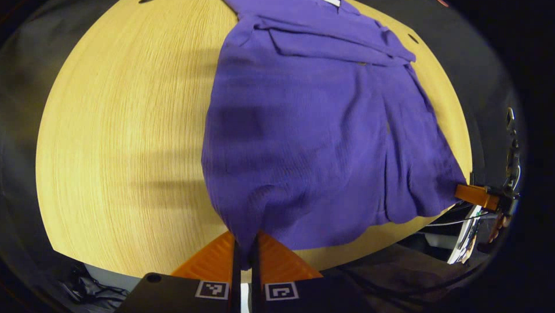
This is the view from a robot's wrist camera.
Looking at this photo, is the garment at pixel (316,119) or the spot at pixel (244,151) farther from where the picture was taken?
(A) the garment at pixel (316,119)
(B) the spot at pixel (244,151)
(A)
Report the depth value at the spot at pixel (282,42).
(A) 3.1 cm
(B) 19.7 cm
(C) 10.6 cm
(D) 5.7 cm
(B)
is the spot at pixel (295,48) more distant from the lens than the spot at pixel (167,237)
(A) No
(B) Yes
(B)
I want to know how far the spot at pixel (375,207) is from the camera.
(A) 20.6 cm
(B) 9.6 cm
(C) 4.5 cm
(D) 2.1 cm
(A)
Measure how far the spot at pixel (244,151) and the garment at pixel (316,119) are from each other.
(A) 8.7 cm
(B) 14.5 cm
(C) 24.1 cm
(A)
the spot at pixel (376,62) vs the spot at pixel (160,168), which is further away
(A) the spot at pixel (160,168)
(B) the spot at pixel (376,62)
(B)
Estimate the distance that separates the spot at pixel (376,62) and the spot at pixel (375,207).
(A) 59.0 cm
(B) 25.0 cm
(C) 38.4 cm
(B)
